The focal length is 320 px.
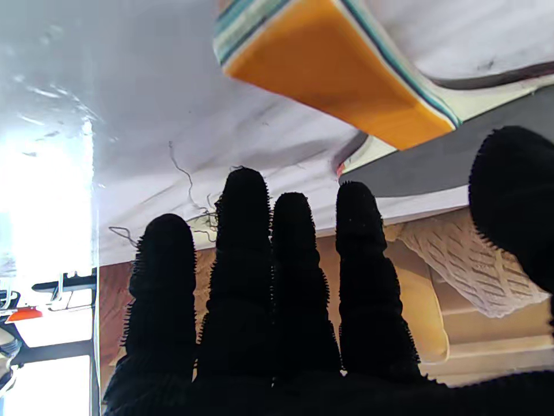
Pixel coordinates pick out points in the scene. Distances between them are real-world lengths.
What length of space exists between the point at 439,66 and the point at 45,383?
4.031 metres

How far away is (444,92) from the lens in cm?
11.6

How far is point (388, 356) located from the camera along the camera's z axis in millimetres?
94

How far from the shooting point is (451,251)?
18.38 inches

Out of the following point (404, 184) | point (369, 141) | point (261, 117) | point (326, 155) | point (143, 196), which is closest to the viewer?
point (261, 117)

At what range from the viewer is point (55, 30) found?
7.7 centimetres

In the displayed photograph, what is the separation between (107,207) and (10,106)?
11.0cm

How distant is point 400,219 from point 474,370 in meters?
0.232

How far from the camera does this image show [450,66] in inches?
4.16

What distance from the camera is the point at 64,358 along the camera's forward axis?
3126 millimetres

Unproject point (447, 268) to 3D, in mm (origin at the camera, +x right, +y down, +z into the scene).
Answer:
(260, 93, 463)

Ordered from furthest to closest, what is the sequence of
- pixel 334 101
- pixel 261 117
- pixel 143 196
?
pixel 143 196, pixel 261 117, pixel 334 101

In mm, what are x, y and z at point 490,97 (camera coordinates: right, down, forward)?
(87, -45, 121)

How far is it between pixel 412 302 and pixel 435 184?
0.295 meters

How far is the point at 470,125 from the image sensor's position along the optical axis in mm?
142

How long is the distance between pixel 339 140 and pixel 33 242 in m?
0.257

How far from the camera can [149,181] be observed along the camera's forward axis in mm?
174

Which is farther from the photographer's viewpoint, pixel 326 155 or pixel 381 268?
pixel 326 155

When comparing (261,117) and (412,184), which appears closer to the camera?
(261,117)

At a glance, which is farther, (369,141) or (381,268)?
(369,141)

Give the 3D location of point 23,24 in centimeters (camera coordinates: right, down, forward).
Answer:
(-5.7, -4.1, 7.5)

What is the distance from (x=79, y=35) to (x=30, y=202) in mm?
136

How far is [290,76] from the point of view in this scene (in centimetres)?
8.6
